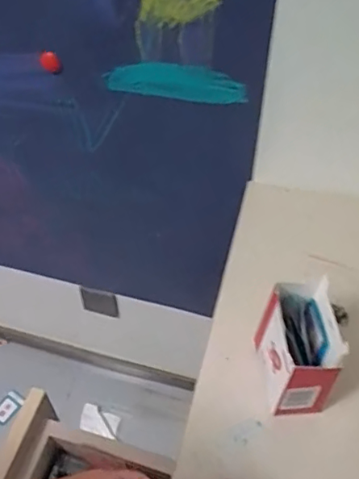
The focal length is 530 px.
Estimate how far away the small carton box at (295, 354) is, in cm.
55.9
